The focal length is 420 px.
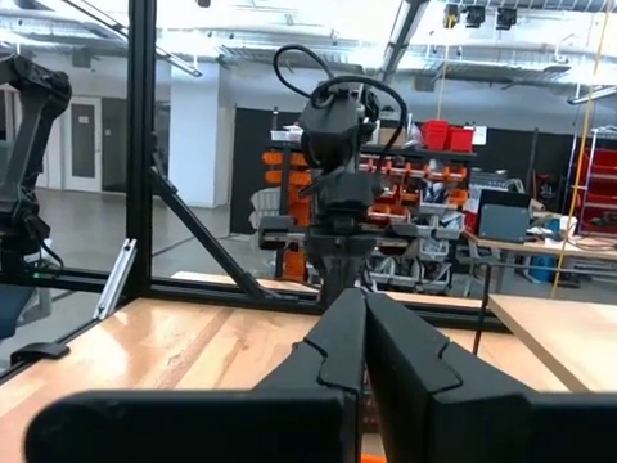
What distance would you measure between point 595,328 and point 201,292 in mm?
622

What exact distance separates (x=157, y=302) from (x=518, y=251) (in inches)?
72.70

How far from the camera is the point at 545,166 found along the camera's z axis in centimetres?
364.1

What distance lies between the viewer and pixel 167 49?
13.888 ft

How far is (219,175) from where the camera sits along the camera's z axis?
4.444 m

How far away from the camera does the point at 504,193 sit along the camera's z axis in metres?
2.135

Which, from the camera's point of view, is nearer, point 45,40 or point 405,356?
point 405,356

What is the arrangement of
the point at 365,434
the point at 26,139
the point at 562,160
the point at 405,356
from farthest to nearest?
1. the point at 562,160
2. the point at 26,139
3. the point at 365,434
4. the point at 405,356

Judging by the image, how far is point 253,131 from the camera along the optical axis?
3710 mm

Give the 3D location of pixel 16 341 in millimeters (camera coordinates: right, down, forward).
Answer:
(-1036, 390, 1498)

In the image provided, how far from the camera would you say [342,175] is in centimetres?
43.6

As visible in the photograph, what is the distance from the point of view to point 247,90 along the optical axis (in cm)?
428.4

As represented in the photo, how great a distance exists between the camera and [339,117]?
435 millimetres

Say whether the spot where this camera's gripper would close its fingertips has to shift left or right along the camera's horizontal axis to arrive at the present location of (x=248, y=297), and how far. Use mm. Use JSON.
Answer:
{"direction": "left", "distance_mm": 123}

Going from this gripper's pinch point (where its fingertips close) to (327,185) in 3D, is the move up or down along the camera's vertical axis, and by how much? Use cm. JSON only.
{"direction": "up", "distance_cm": 6.7}

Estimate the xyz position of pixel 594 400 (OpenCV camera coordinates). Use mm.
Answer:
(24, 14, 33)

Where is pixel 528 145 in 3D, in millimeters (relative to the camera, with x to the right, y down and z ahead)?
(1969, -762, 3656)

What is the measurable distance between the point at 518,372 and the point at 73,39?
464.7cm

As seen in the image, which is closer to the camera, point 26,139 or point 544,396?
point 544,396

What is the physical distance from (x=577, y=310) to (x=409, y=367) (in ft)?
1.397

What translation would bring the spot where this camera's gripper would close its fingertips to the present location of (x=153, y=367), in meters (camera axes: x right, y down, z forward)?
(-0.213, 0.156, 0.433)

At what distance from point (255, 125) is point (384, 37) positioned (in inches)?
57.24

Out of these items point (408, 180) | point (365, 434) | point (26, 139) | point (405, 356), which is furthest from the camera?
point (408, 180)

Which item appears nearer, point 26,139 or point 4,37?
point 26,139

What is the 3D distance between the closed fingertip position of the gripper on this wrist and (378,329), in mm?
27

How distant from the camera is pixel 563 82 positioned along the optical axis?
3909 mm

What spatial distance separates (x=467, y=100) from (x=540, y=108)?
2.309 feet
